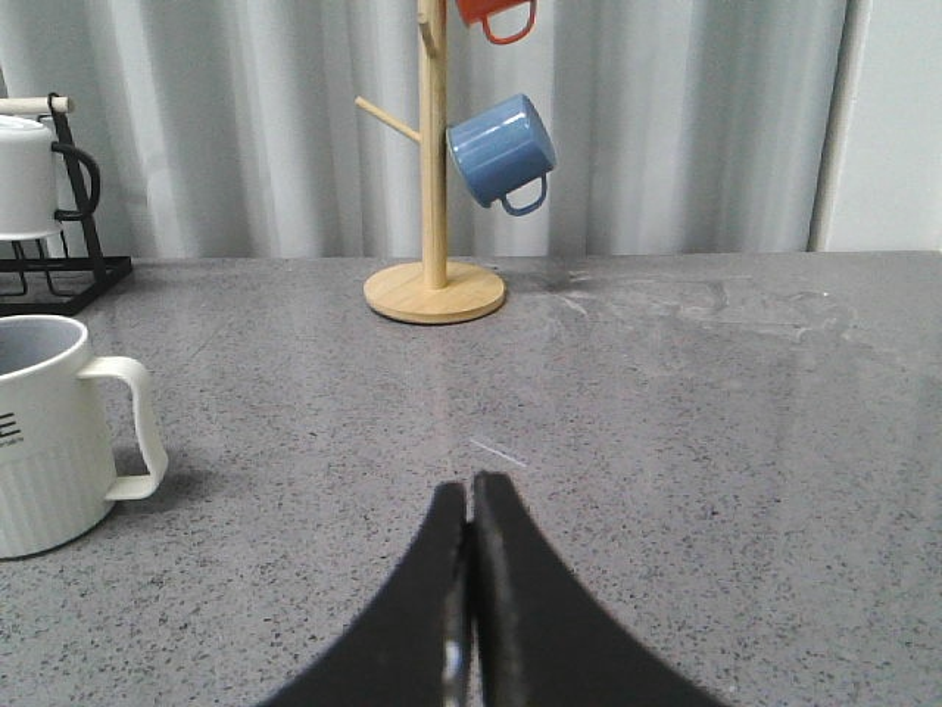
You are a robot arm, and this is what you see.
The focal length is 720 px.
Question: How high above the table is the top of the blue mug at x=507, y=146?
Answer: 16.4cm

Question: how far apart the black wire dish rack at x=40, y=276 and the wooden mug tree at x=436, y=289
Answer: 39.8cm

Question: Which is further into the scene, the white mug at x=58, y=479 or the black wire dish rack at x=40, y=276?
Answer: the black wire dish rack

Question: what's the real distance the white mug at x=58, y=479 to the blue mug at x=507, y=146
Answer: 37.0cm

